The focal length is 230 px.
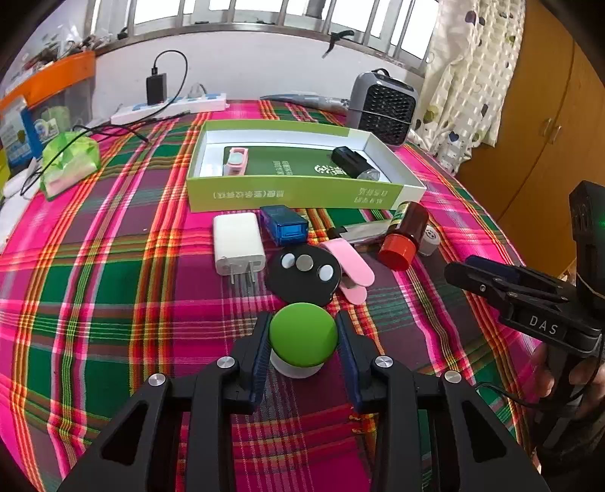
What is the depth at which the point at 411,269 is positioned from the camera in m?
0.188

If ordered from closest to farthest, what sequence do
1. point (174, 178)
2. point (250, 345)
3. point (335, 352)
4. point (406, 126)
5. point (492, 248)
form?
point (250, 345), point (335, 352), point (174, 178), point (492, 248), point (406, 126)

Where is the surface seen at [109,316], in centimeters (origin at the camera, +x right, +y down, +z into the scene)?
(-12.7, 3.9, 11.1)

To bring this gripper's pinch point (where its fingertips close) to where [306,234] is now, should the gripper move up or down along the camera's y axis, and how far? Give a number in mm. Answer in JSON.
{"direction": "up", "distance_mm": 50}

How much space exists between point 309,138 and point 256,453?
33.9cm

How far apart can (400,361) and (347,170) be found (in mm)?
217

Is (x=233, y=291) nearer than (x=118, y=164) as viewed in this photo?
Yes

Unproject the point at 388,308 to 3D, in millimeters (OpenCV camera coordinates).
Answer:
(62, 37, 157)

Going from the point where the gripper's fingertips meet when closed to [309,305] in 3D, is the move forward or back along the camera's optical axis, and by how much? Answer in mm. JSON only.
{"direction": "back", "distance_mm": 23}

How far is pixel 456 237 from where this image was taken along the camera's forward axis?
23.8 centimetres

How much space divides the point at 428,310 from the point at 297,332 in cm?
12.0

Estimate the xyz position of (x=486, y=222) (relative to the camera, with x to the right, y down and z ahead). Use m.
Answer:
(0.301, -0.057, 0.290)

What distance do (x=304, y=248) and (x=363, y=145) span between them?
0.255m

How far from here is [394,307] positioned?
0.159 metres

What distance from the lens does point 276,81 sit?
527 millimetres

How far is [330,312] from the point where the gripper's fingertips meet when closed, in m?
0.026

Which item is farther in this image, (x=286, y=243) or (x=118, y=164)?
(x=118, y=164)

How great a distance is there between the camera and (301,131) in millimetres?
284

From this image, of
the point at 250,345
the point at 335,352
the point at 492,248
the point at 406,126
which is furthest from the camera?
the point at 406,126

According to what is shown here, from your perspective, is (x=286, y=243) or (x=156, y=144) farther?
(x=156, y=144)

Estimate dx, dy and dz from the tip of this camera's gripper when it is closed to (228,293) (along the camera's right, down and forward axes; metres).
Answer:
(-0.047, -0.012, 0.013)

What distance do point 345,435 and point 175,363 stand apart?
102 millimetres

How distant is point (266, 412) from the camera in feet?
0.333

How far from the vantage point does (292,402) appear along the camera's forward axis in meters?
0.107

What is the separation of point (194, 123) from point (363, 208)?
1.016 feet

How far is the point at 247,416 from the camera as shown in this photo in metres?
0.098

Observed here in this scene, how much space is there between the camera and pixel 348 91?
60.5cm
